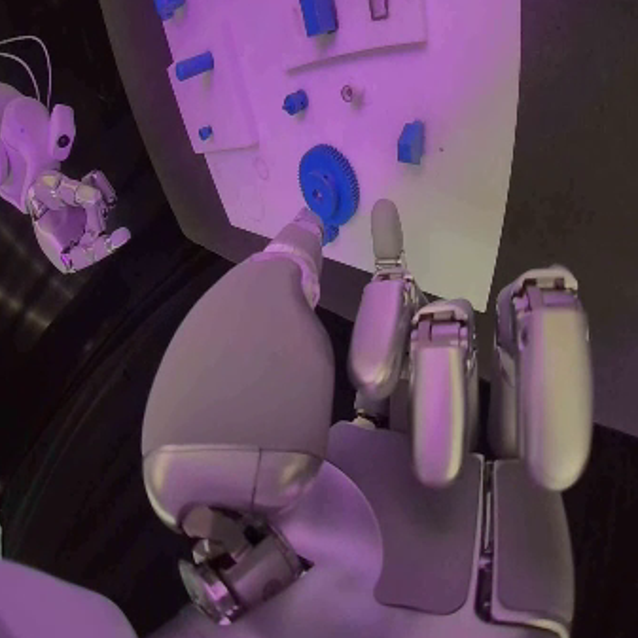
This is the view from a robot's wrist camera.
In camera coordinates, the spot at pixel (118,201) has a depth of 33 inches.
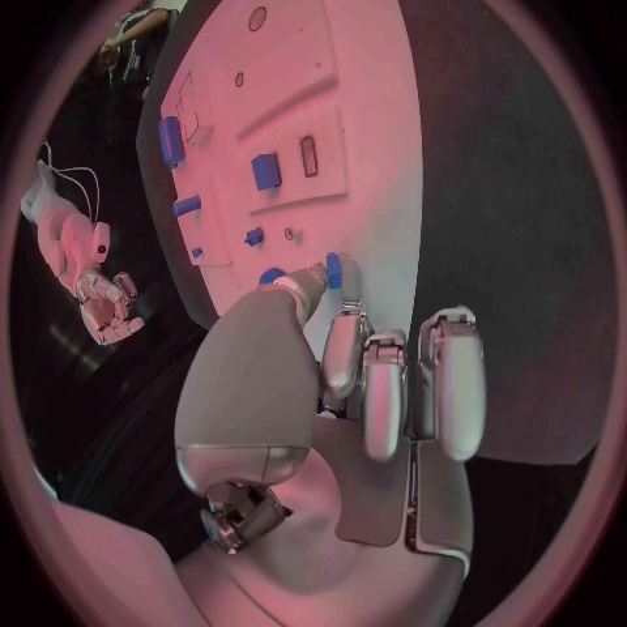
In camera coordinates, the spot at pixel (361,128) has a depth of 4 inches.
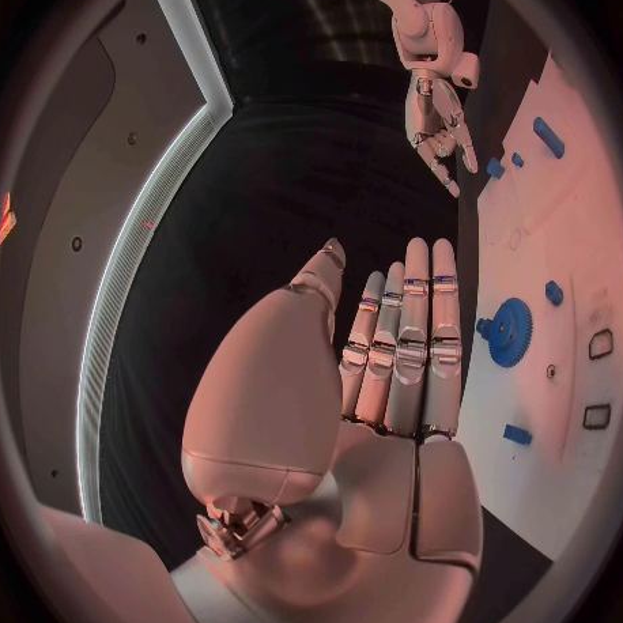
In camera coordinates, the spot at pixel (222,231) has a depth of 30 inches.
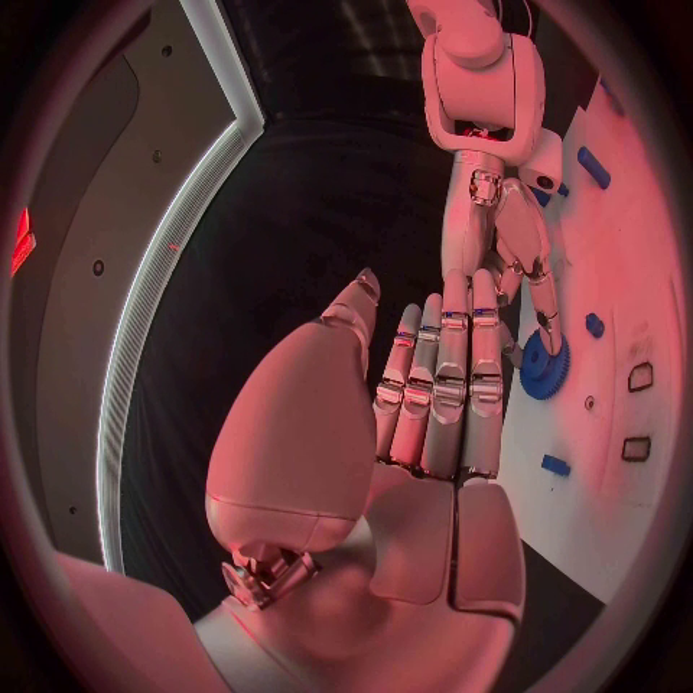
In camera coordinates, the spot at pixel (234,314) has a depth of 27 inches.
